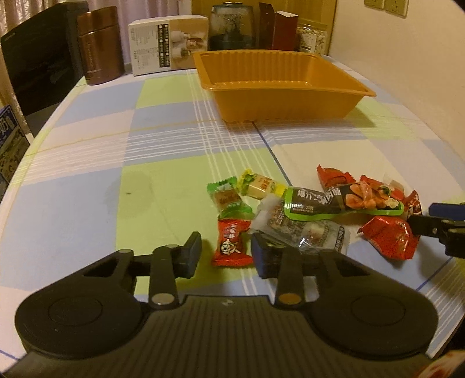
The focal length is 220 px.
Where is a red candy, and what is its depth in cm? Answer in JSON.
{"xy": [230, 253], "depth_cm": 15.6}
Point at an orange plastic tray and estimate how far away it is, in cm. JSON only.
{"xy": [312, 89], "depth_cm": 24.8}
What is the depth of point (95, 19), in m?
0.315
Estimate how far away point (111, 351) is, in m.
0.035
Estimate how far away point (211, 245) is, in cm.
17.3
